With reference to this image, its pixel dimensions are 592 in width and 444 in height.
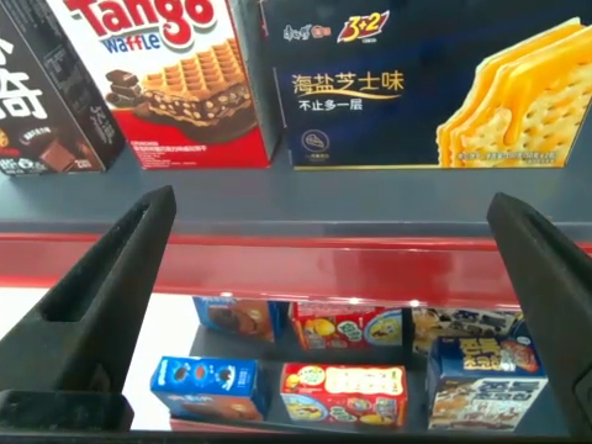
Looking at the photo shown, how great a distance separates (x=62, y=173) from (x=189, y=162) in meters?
0.111

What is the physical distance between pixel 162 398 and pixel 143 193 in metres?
0.358

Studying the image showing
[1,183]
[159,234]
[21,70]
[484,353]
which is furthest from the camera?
[484,353]

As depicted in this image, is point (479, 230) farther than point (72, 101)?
No

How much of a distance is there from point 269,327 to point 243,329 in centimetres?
5.1

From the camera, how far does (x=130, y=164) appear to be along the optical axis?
0.952ft

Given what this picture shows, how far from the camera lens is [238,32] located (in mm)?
192

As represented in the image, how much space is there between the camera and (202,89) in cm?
21.7

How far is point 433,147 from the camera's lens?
226mm

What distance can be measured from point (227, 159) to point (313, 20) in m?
0.100

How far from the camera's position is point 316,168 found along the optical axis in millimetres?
255

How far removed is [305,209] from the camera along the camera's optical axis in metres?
0.228

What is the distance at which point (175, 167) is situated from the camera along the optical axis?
0.270 m

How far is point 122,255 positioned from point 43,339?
2.6cm

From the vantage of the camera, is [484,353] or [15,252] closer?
[15,252]

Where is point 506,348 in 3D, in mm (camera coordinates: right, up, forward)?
(215, -129, 402)

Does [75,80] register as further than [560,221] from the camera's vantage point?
Yes

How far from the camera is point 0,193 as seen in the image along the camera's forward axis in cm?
29.5

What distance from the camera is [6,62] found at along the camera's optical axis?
243 mm

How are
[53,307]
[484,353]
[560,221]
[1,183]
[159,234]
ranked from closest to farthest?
[53,307]
[159,234]
[560,221]
[1,183]
[484,353]

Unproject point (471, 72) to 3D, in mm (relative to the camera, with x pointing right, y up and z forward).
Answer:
(85, 72, 193)

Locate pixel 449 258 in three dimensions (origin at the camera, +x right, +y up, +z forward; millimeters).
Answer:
(79, -19, 203)

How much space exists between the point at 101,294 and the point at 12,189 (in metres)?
0.275
